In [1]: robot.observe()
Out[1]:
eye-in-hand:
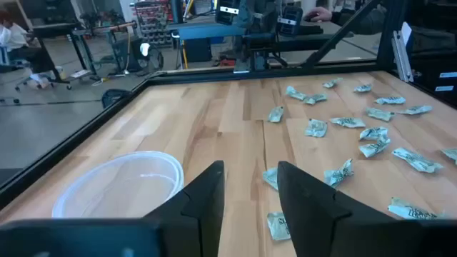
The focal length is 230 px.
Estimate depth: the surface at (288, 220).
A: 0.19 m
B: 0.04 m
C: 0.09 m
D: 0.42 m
C
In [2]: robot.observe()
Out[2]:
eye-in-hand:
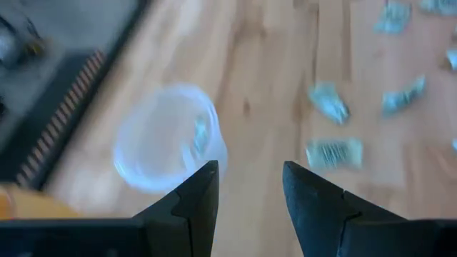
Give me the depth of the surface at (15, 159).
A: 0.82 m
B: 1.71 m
B
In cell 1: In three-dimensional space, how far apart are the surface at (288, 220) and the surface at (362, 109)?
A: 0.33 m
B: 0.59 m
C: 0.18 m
A
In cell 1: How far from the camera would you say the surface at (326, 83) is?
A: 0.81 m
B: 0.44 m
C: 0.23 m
B
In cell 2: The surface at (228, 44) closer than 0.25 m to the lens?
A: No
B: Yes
A
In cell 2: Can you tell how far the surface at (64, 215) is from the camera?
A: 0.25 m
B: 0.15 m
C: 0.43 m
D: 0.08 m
A
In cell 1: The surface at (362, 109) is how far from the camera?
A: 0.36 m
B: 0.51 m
A
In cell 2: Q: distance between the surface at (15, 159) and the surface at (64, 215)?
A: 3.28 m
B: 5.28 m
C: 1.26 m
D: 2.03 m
D
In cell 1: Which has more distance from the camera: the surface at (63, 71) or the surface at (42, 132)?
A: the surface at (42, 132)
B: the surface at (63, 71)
B
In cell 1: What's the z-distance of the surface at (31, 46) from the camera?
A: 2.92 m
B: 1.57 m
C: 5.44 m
A
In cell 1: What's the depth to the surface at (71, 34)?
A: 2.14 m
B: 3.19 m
B
